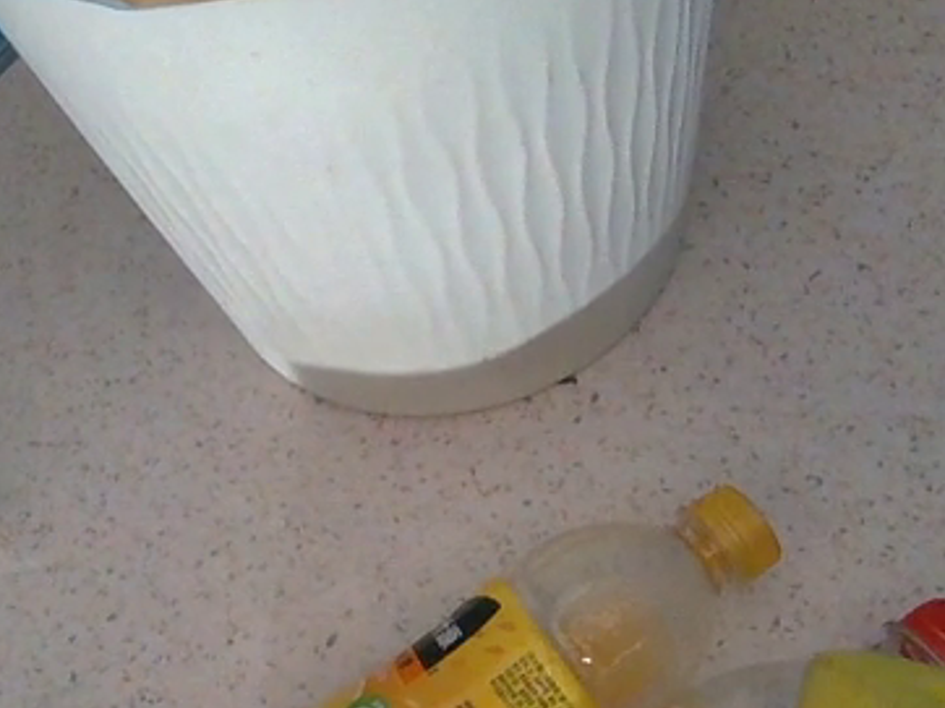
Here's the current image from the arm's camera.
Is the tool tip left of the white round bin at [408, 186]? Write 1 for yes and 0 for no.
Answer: 1
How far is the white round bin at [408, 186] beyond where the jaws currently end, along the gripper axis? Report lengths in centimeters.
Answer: 21.1 centimeters
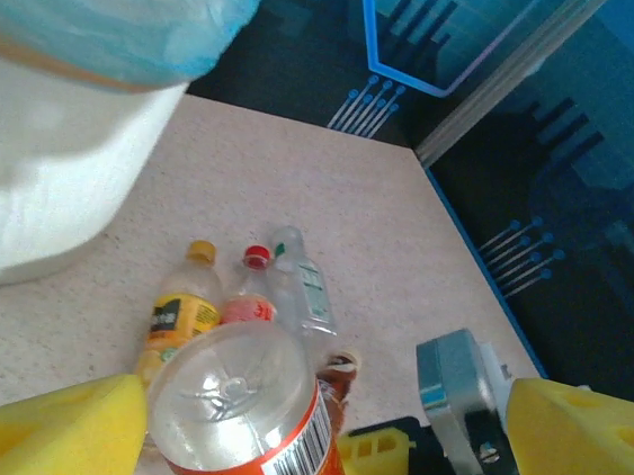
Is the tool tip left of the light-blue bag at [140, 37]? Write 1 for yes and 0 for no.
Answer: 0
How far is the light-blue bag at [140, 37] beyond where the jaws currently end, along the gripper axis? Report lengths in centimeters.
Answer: 16.5 centimeters
